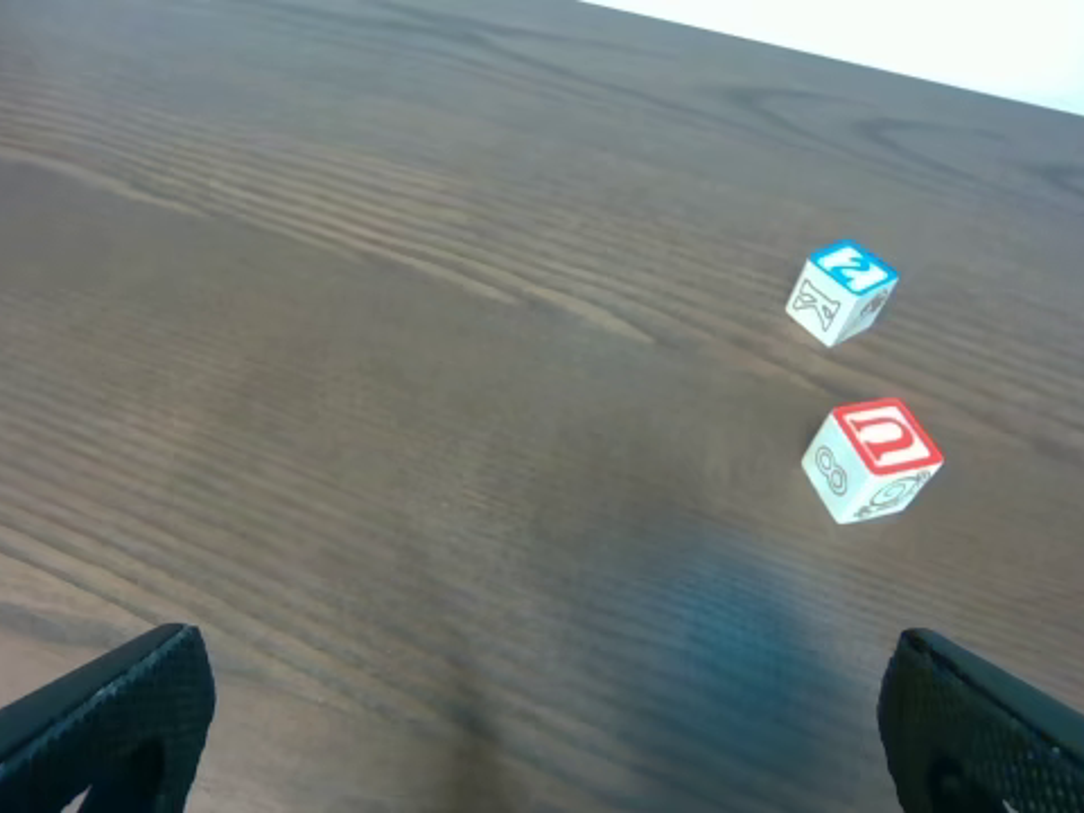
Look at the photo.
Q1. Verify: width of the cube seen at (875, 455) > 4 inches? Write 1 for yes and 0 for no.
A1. 0

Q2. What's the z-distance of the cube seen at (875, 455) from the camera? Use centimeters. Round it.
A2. 25 centimeters.

